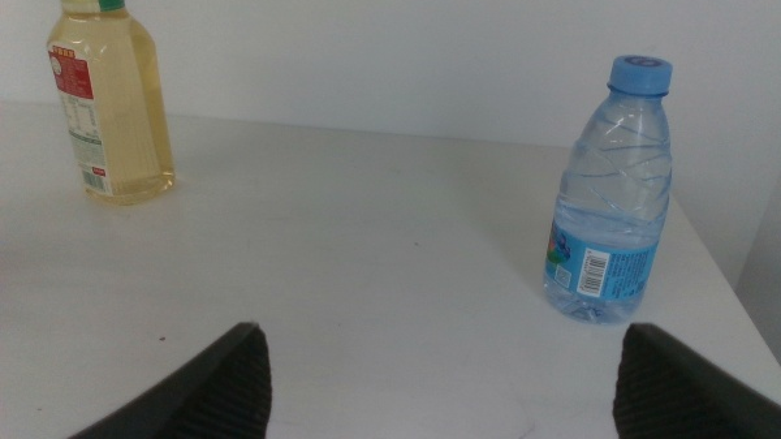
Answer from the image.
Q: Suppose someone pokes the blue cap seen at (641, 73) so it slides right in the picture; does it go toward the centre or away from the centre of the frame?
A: away from the centre
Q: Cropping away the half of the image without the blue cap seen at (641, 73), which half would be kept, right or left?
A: right
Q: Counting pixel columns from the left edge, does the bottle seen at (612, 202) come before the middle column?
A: no
